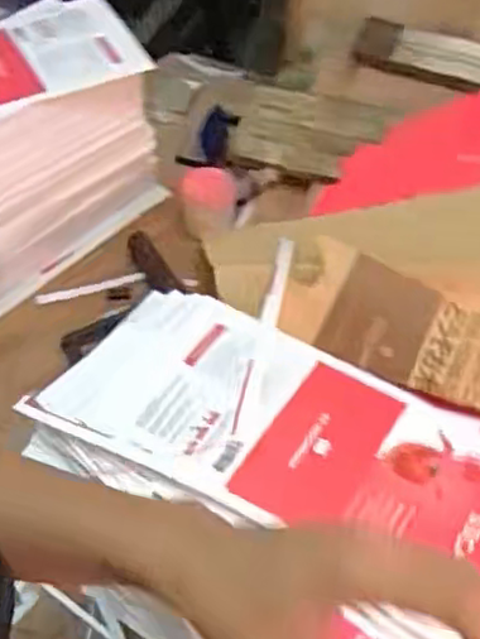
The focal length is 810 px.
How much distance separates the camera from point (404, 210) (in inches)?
38.44

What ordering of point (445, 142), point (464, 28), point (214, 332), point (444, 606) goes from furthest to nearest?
point (464, 28) → point (445, 142) → point (214, 332) → point (444, 606)

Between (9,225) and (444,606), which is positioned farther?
(9,225)

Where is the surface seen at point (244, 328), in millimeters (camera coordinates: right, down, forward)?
(3, 9, 730)

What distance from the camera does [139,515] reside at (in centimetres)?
36.4

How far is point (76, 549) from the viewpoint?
1.199 feet

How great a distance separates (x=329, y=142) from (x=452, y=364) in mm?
364

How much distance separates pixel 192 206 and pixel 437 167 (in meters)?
0.310

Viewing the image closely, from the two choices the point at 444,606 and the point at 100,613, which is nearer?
the point at 444,606

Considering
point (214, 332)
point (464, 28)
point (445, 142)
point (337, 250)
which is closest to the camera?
point (214, 332)

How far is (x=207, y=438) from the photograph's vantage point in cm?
64.8

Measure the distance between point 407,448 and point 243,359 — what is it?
0.153 meters

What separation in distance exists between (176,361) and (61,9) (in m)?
0.556

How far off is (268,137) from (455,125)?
23.0cm

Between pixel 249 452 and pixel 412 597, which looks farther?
pixel 249 452

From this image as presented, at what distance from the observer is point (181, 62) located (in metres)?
1.375

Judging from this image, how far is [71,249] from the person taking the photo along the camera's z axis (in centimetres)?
105.4

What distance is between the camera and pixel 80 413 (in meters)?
0.670

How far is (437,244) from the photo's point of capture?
959 mm

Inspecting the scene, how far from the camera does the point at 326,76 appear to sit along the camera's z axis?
1183mm

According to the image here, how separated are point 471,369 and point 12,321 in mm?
524

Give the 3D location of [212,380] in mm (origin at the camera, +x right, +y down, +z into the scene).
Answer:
(-24, 52, 686)

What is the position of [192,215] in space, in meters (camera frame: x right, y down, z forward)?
(-0.065, -0.137, 1.099)
